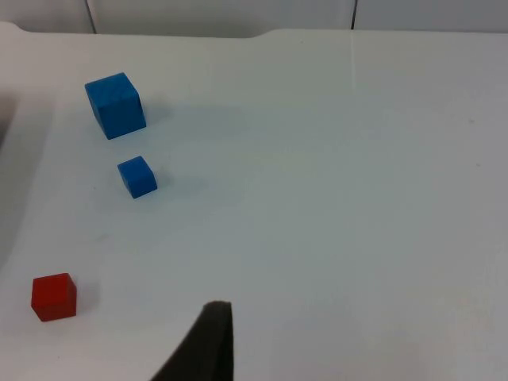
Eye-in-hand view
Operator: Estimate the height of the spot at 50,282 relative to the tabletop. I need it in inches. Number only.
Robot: 1.1
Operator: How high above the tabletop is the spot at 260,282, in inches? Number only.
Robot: 0.0
